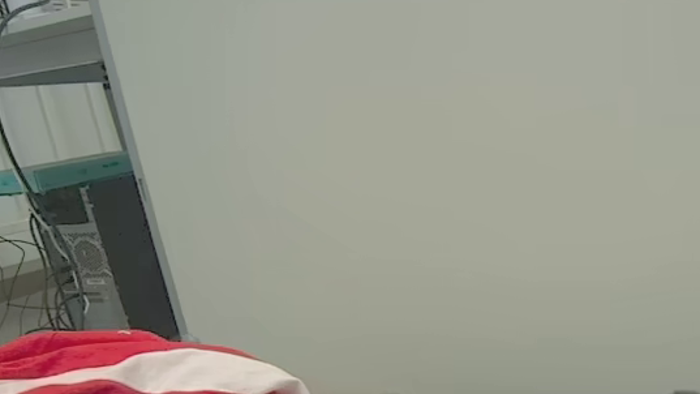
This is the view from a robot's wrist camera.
Camera distance of the spot at pixel 210,257? [cm] Round it. Number only.
111

Relative to the camera, is the spot at pixel 360,8 farther off than the spot at pixel 60,343? Write 1 for yes and 0 for no.
1

Find the distance between the spot at pixel 72,31 and the camera. [cm] Round it. Number only.
119

How far away does the spot at pixel 158,162 sit from the point where this was shot? [cm] Round it. Number only.
114

How far off is the spot at pixel 451,255 from the spot at pixel 360,8? [cm] Round it. Number only.
30

What's the depth to the spot at pixel 451,255? [cm] Round it. Number only.
81

Compute the norm of the vector from the spot at pixel 60,343 to the spot at pixel 72,31. [cm] Round it. Number only.
81

how far away is the spot at pixel 333,120 from the camera in this shot
[cm] Round it. Number only.
90

